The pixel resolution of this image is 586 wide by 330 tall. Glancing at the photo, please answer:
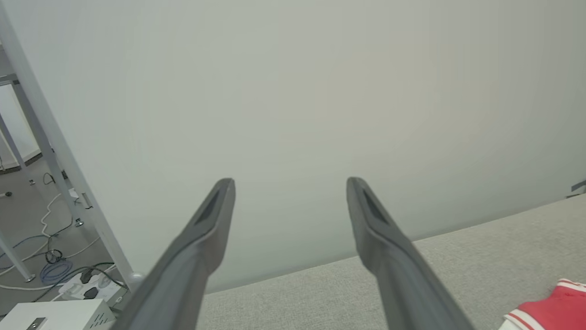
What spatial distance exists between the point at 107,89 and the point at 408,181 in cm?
60.6

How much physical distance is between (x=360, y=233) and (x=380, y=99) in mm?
486

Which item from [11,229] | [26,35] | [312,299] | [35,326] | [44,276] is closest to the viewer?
[312,299]

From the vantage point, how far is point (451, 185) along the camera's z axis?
0.653 metres

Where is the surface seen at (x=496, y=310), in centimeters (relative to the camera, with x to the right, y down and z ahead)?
(21.4, 15.3, 29.7)

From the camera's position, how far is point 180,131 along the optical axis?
48.4 centimetres

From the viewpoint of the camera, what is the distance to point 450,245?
408 millimetres

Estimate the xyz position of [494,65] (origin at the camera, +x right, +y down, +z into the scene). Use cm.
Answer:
(38.6, -19.0, 54.9)

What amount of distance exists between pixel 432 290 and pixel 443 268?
35.7 centimetres

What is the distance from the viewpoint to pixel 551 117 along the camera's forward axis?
0.632m

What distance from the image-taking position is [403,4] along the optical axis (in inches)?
18.32

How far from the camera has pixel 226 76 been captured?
46.0 centimetres

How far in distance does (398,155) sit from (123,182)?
545 millimetres

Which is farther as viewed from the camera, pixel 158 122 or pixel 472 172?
pixel 472 172

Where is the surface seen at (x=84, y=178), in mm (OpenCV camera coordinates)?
(-388, 25, 491)

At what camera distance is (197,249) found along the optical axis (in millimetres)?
73

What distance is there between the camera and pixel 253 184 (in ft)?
1.821

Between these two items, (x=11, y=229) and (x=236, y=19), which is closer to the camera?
(x=236, y=19)

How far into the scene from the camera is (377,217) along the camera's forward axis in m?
0.088

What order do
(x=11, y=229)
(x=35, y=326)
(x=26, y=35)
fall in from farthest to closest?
(x=11, y=229), (x=35, y=326), (x=26, y=35)

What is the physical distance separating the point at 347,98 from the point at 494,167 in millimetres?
409

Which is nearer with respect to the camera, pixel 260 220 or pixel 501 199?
pixel 260 220

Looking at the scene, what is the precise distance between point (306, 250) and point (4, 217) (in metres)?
1.962
